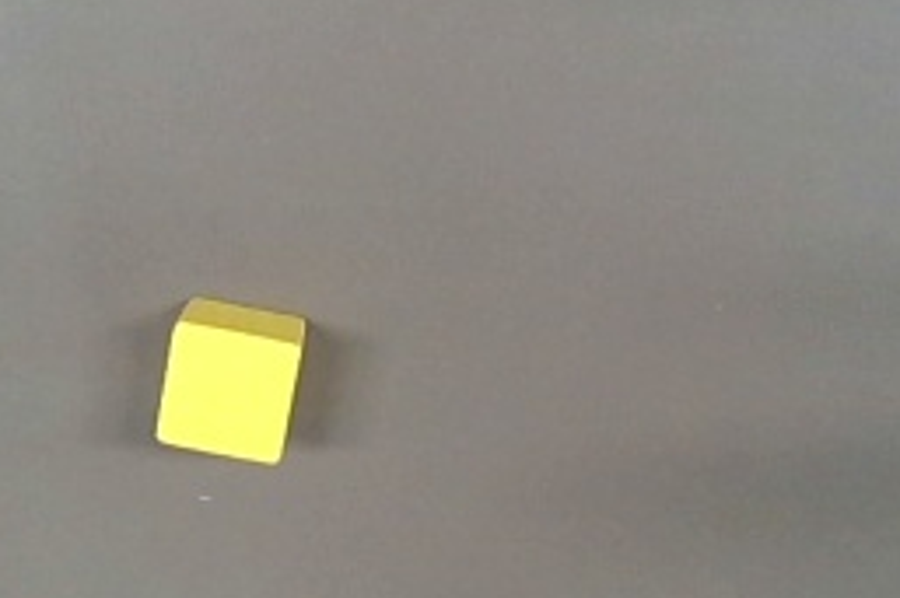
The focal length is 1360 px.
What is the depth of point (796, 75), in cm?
54.9
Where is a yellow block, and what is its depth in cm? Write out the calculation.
Pixel: (236, 358)
Edge pixels: (169, 369), (293, 392)
Span in pixels = √((293 - 169)² + (392 - 369)²) = 126 px
Actual span ≈ 4.8 cm
Distance = focal length · actual span / span in pixels = 1360 · 4.8 / 126 = 51.8 cm
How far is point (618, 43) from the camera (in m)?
0.547
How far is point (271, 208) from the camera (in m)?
0.561
